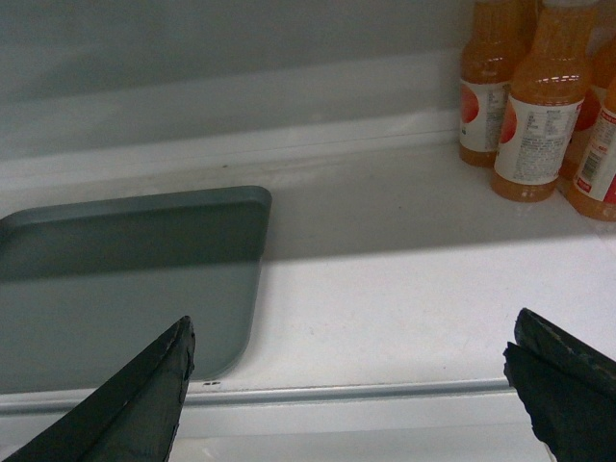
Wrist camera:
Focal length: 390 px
Input: From this vantage point, how far off is the spot at pixel column 346, row 220, in mm?
Output: The camera is 417 mm from the spot at pixel column 346, row 220.
Input: What depth does the camera see the spot at pixel column 228, row 403 at, in mm?
Output: 274 mm or so.
Input: If you measured from the camera, would the spot at pixel column 566, row 112 or the spot at pixel column 17, row 233 be closer?
Output: The spot at pixel column 566, row 112 is the nearer one.
Input: How far from the camera would you say the spot at pixel column 497, row 268 is, in mm?
Output: 339 mm or so.
Input: I'd like the distance from the camera to the spot at pixel column 335, row 134. Report lengths in mm.
Output: Close to 511 mm.
Input: Any idea how far the spot at pixel column 512, row 219 is from the spot at pixel column 335, row 134, in mm?
Output: Best guess: 244 mm.
